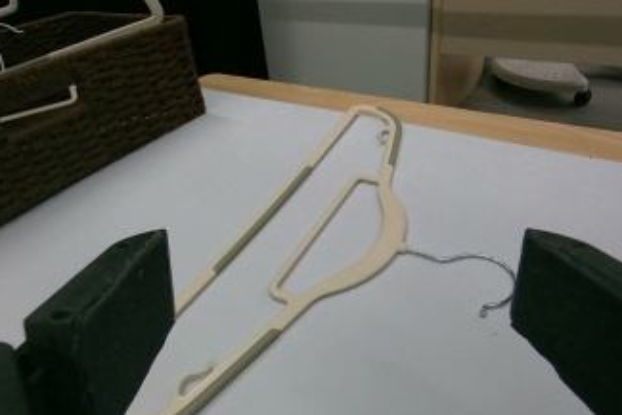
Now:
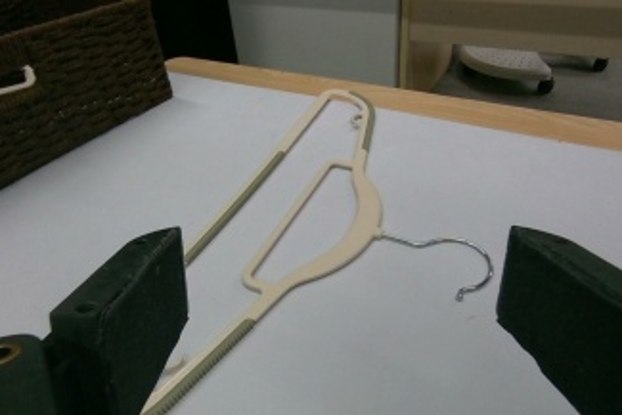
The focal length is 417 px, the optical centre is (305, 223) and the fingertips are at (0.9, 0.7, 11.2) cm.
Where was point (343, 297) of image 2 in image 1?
[367, 310]
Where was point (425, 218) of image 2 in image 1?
[451, 234]
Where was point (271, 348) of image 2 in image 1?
[295, 358]
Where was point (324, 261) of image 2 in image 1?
[349, 274]
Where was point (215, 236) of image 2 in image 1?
[243, 248]
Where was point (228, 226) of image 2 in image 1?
[255, 239]
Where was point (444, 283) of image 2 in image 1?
[469, 299]
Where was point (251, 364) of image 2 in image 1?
[276, 373]
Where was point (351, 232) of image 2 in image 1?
[375, 246]
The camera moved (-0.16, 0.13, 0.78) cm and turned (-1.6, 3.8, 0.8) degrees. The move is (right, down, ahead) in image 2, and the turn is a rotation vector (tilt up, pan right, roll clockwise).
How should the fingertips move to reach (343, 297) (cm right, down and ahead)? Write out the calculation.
In image 1: (367, 310)
Lens distortion: small
Corrected for the turn = (367, 310) rotated by (1.6, -3.8, -0.8) degrees = (340, 297)
Parallax in x = 340 - 343 = -3 px, too small to triangulate
Estimated depth: about 26.2 cm
Right of the camera = (x - centre x) * depth / focal length = (343 - 305) * 26.2 / 417 = 2.4 cm
Down from the camera = (y - centre y) * depth / focal length = (297 - 223) * 26.2 / 417 = 4.6 cm
From the fingertips = (right, down, depth) - fingertips = (2.4, 4.6, 26.2) - (0.9, 0.7, 11.2) = (1.5, 3.9, 15.0) cm
Would the fingertips close on that exact spot? no
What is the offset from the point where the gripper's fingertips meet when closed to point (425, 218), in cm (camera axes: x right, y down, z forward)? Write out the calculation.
In image 1: (451, 234)
Lens distortion: small
Corrected for the turn = (451, 234) rotated by (1.6, -3.8, -0.8) degrees = (421, 220)
Parallax in x = 421 - 425 = -4 px, too small to triangulate
Estimated depth: about 30.9 cm
Right of the camera = (x - centre x) * depth / focal length = (425 - 305) * 30.9 / 417 = 8.9 cm
Down from the camera = (y - centre y) * depth / focal length = (218 - 223) * 30.9 / 417 = -0.4 cm
From the fingertips = (right, down, depth) - fingertips = (8.9, -0.4, 30.9) - (0.9, 0.7, 11.2) = (8.0, -1.1, 19.7) cm
Would the fingertips close on that exact spot? no
